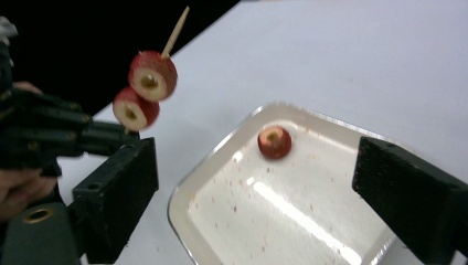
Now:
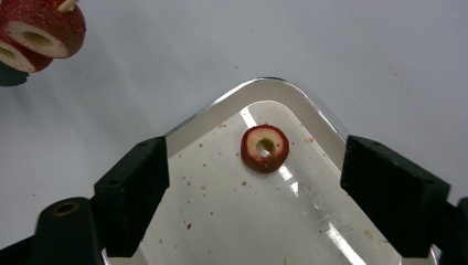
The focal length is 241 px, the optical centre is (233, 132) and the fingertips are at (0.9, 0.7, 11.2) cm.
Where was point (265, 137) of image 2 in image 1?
[271, 131]
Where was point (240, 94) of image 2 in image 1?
[253, 120]
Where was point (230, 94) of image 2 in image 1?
[246, 120]
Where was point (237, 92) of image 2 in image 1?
[251, 118]
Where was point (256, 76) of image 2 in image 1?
[262, 103]
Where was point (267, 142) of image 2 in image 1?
[273, 134]
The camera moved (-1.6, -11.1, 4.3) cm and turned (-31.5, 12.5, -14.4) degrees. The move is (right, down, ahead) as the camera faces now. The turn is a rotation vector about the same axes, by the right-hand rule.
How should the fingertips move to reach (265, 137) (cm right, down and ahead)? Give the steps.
Same point in image 1: (271, 131)
Lens distortion: small
Without the rotation = (271, 131) rotated by (31.5, -12.5, 14.4) degrees = (237, -10)
Disparity in y = -10 - 137 = -147 px
Pixels from centre = -10 - 132 = -142 px
Depth = (focal length × move down - pixels from centre × move ahead) / disparity = (241 × (-11.1) - (-142) × 4.3) / (-147) = (-2675.1 - (-610.6)) / (-147) = -2064.5 / (-147) = 14.0 cm
Right of the camera = (x - centre x) × depth / focal length = (265 - 233) × 14.0 / 241 = 1.9 cm
Down from the camera = (y - centre y) × depth / focal length = (137 - 132) × 14.0 / 241 = 0.3 cm
Offset = (right, down, depth) - fingertips = (1.9, 0.3, 14.0) - (0.9, 0.7, 11.2) = (1.0, -0.4, 2.8) cm
Between the fingers? no
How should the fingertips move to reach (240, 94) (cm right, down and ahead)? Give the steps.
Same point in image 1: (253, 120)
Lens distortion: small
Without the rotation = (253, 120) rotated by (31.5, -12.5, 14.4) degrees = (220, -32)
Disparity in y = -32 - 94 = -126 px
Pixels from centre = -32 - 132 = -164 px
Depth = (focal length × move down - pixels from centre × move ahead) / disparity = (241 × (-11.1) - (-164) × 4.3) / (-126) = (-2675.1 - (-705.2)) / (-126) = -1969.9 / (-126) = 15.6 cm
Right of the camera = (x - centre x) × depth / focal length = (240 - 233) × 15.6 / 241 = 0.5 cm
Down from the camera = (y - centre y) × depth / focal length = (94 - 132) × 15.6 / 241 = -2.5 cm
Offset = (right, down, depth) - fingertips = (0.5, -2.5, 15.6) - (0.9, 0.7, 11.2) = (-0.4, -3.2, 4.4) cm
Between the fingers? no
